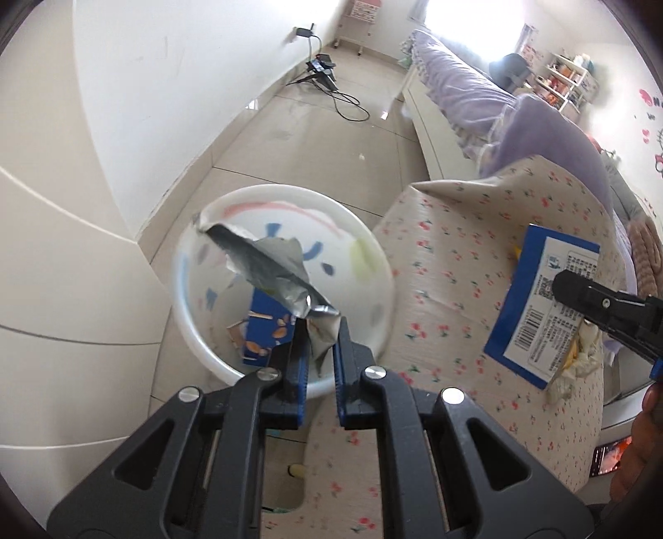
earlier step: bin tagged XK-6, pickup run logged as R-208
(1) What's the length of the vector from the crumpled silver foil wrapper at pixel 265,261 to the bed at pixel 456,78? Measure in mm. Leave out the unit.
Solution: 889
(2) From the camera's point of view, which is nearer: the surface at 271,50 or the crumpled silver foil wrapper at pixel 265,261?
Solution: crumpled silver foil wrapper at pixel 265,261
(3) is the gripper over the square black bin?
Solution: No, the bin is round and white.
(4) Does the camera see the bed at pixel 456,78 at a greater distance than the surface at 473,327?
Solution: yep
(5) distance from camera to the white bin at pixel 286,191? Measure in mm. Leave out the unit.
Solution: 237
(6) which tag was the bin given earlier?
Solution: The bin was tagged XK-6.
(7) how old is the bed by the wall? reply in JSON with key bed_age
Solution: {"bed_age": "can't tell from the photo"}
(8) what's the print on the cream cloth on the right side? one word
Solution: floral
